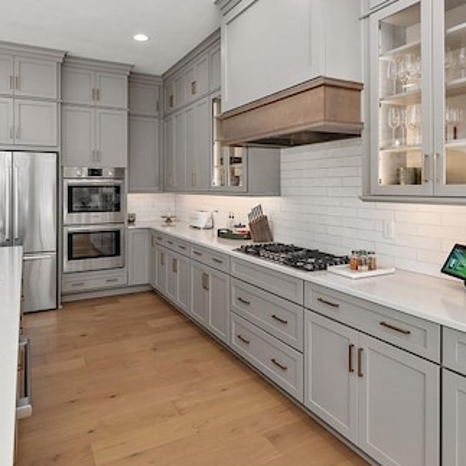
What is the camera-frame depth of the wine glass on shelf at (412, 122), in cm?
214.5
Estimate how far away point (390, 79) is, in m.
2.266
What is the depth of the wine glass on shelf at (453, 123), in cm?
193.4
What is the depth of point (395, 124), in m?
2.252
